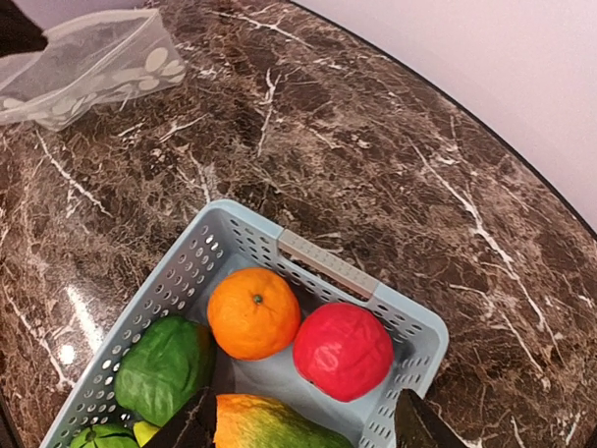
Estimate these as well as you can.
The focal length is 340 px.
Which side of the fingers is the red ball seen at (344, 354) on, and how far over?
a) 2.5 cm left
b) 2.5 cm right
b
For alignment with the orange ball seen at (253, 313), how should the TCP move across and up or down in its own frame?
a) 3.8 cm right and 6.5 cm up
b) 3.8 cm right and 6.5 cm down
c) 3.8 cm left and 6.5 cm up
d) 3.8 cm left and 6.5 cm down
d
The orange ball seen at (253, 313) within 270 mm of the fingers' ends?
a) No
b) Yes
b
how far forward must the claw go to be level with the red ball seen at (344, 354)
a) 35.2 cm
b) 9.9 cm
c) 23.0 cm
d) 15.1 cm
b
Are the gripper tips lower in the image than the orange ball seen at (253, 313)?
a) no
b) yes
b
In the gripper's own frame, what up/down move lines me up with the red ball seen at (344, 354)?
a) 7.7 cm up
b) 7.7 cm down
b
